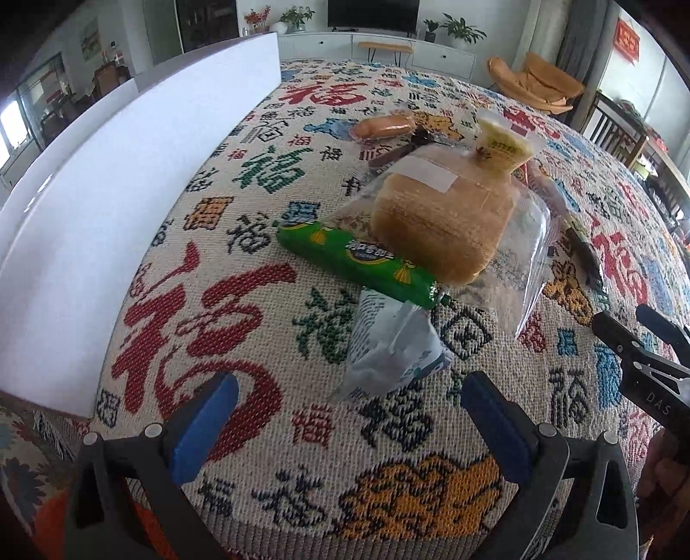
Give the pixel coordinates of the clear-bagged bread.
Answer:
[440, 224]

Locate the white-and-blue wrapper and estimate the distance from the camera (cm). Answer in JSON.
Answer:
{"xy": [390, 349], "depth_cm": 9.3}

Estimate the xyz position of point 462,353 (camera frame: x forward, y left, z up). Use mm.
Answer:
(131, -61, -30)

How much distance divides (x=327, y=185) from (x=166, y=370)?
165mm

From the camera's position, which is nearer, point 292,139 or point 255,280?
point 255,280

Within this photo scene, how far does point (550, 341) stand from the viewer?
13.3cm

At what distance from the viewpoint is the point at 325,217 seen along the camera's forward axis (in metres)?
0.171

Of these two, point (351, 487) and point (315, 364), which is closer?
point (351, 487)

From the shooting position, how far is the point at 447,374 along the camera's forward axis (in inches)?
4.92

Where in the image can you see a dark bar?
[388, 158]

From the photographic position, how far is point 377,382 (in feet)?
0.340

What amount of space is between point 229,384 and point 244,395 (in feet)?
0.074

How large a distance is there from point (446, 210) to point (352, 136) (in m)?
0.158

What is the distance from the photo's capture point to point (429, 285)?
0.418 feet

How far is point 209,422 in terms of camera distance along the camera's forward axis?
0.078m

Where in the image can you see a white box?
(130, 172)

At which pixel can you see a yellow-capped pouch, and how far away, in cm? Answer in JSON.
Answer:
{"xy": [503, 149], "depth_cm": 12.0}

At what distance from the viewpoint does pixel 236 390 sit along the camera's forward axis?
0.104 m

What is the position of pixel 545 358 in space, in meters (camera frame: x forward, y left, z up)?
(0.128, -0.122, -0.038)

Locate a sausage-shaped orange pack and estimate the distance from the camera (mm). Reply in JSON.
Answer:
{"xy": [386, 126], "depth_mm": 216}

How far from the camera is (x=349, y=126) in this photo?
0.777 ft

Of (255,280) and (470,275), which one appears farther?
(255,280)

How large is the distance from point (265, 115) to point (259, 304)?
251mm
